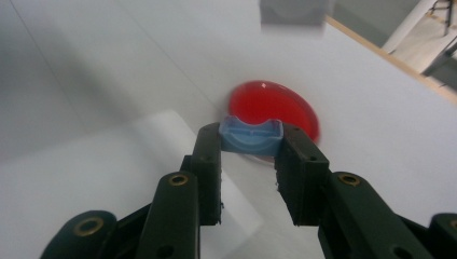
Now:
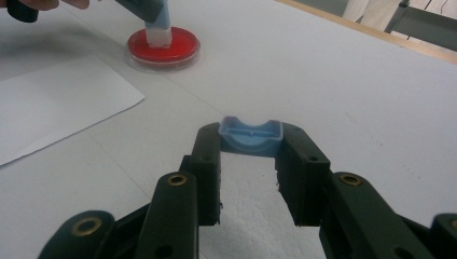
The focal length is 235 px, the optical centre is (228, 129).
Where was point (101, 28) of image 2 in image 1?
[180, 59]
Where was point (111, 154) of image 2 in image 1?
out of view
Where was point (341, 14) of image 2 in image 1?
[381, 45]
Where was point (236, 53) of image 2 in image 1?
[355, 137]
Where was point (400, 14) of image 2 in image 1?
[442, 61]
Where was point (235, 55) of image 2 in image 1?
[355, 141]
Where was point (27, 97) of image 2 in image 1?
[88, 192]
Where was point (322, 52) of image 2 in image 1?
[454, 152]
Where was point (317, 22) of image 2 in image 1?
[428, 94]
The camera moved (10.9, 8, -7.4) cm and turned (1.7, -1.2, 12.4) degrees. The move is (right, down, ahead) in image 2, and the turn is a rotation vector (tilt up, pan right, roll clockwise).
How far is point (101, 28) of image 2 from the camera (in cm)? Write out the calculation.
Match in image 1: (180, 59)
Lens distortion: small
With the camera's turn undone = (180, 59) rotated by (-1.7, 1.2, -12.4) degrees = (172, 78)
Parallax in x = 172 - 101 = 71 px
Pixels from centre = 172 - 228 = -56 px
Depth = (focal length · move right - pixels from centre · move ahead) / parallax = (235 · 10.9 - (-56) · (-7.4)) / 71 = (2561.5 - 414.4) / 71 = 2147.1 / 71 = 30.2 cm
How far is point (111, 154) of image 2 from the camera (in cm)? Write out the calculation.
Match in image 1: out of view, so can't triangulate
Depth by eye ≈ 16.8 cm
